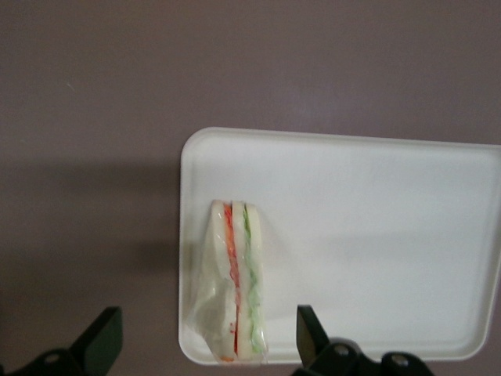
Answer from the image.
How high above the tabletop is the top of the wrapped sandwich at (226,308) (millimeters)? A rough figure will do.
33 millimeters.
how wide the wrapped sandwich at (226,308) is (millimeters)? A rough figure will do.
75 millimeters.
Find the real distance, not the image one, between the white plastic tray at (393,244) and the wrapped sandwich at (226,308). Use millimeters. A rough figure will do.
203 millimeters.
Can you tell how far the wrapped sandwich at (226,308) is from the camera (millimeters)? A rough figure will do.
319 millimeters.
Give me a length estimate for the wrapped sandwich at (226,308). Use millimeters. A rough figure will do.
171 millimeters.
